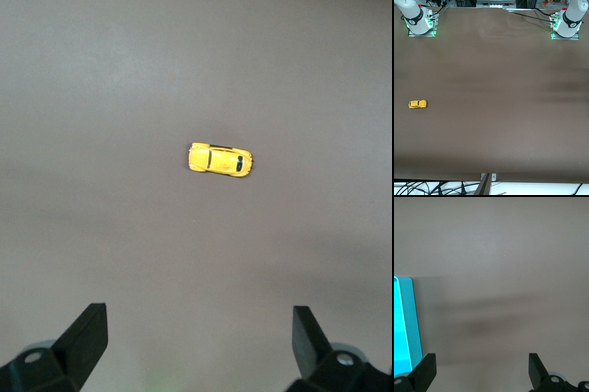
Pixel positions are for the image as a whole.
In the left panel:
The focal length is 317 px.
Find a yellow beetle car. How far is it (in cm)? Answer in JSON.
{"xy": [220, 161], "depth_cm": 51.7}
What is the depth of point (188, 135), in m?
0.548
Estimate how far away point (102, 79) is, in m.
0.540
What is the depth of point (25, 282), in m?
0.616
